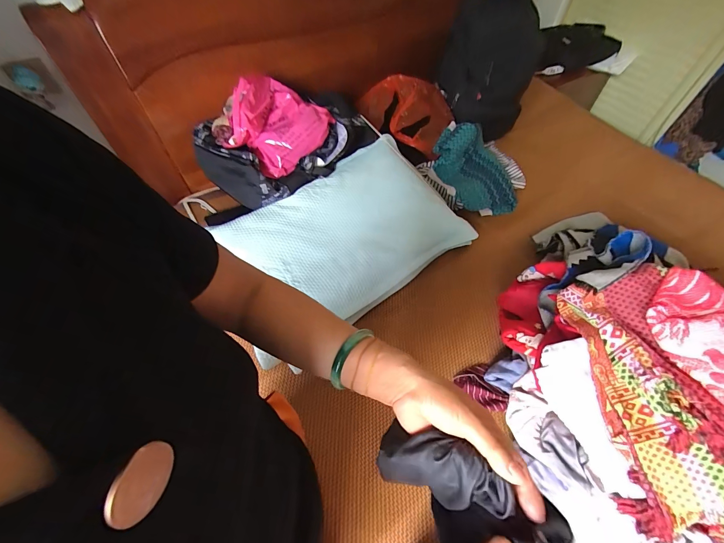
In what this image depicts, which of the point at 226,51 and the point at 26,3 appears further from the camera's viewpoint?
the point at 226,51

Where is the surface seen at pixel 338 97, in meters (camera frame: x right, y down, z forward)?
(-0.083, -0.617, 1.157)

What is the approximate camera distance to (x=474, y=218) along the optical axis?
1.15 m

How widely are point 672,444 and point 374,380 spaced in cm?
54.4

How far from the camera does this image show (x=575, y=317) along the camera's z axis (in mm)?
675

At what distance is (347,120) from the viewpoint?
108.4cm

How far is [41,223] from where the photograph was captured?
8.36 inches

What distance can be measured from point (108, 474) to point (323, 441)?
710 millimetres

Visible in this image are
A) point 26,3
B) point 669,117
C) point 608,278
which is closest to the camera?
point 608,278

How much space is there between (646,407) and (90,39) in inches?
59.82

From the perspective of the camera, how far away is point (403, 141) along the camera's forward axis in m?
1.23

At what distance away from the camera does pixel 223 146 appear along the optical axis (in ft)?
3.31

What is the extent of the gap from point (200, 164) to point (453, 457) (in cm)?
110.8

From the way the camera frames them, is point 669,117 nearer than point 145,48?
No

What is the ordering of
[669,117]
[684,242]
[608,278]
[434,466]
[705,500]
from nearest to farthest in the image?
1. [434,466]
2. [705,500]
3. [608,278]
4. [684,242]
5. [669,117]

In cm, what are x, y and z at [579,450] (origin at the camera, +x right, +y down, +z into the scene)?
(41.6, 34.3, 62.4)

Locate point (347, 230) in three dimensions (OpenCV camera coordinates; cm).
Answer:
(-4.2, -11.7, 92.8)

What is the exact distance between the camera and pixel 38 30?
33.92 inches

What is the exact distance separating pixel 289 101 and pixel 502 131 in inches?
34.50

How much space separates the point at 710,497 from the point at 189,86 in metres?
1.74

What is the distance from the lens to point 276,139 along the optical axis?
1.02 metres

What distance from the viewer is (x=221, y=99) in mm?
1248

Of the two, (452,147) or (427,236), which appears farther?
(452,147)
